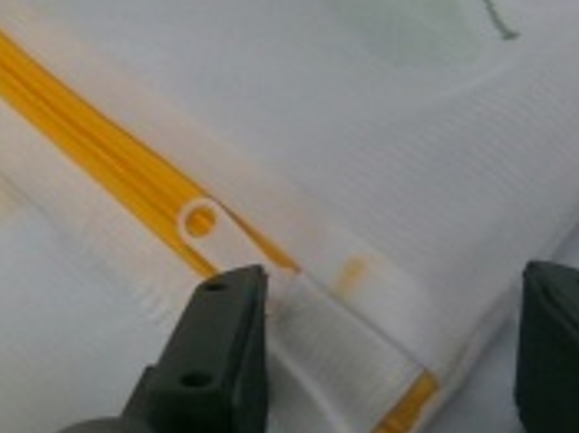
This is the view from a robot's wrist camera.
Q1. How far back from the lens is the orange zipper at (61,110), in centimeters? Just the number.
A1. 12.3

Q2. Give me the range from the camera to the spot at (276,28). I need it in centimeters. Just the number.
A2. 14.2

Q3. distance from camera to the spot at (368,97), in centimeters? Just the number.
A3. 12.0

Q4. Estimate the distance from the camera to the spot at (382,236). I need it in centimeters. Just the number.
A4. 10.1

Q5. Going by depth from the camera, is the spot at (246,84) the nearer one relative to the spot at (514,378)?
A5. No

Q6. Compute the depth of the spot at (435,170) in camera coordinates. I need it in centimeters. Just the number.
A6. 10.7

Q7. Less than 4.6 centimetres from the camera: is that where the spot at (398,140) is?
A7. No

